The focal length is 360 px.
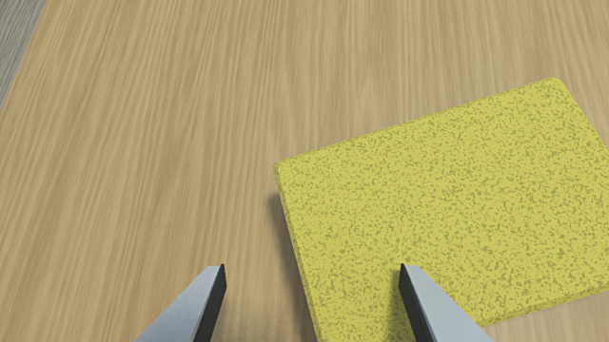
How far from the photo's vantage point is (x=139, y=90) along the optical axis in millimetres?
198

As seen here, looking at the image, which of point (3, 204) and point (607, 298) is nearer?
point (607, 298)

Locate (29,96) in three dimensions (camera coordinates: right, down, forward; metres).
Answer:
(-0.157, -0.043, 0.207)

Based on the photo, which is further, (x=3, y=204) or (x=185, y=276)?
(x=3, y=204)

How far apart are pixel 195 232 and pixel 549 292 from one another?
0.135 meters

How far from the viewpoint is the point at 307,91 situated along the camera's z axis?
0.183 m

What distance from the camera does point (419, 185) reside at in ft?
0.411

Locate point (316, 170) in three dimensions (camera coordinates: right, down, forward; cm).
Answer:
(0.4, 0.0, 13.3)

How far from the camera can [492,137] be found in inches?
5.04

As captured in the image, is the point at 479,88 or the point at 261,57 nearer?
the point at 479,88

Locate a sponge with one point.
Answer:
(452, 214)

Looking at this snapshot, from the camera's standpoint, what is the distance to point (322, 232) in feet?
0.407

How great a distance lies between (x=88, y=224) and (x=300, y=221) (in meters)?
0.111

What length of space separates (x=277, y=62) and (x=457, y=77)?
0.090 meters

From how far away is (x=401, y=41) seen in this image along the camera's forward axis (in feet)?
0.612

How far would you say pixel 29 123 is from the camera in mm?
200

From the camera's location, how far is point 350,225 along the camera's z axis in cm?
12.4

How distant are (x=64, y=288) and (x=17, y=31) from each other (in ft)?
6.136
